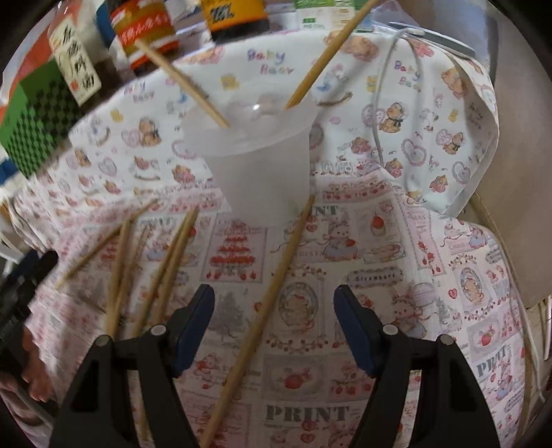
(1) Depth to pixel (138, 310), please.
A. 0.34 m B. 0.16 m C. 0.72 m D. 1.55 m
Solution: B. 0.16 m
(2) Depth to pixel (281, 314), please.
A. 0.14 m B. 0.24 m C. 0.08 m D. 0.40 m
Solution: A. 0.14 m
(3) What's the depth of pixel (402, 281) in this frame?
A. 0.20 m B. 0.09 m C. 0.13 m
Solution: C. 0.13 m
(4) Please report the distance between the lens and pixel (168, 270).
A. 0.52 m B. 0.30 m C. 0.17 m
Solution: C. 0.17 m
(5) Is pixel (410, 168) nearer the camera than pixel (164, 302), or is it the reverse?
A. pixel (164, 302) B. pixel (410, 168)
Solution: A. pixel (164, 302)
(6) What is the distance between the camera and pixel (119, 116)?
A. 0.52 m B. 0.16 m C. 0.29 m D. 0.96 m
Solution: B. 0.16 m
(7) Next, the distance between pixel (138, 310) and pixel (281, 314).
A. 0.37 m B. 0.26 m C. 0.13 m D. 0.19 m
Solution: C. 0.13 m
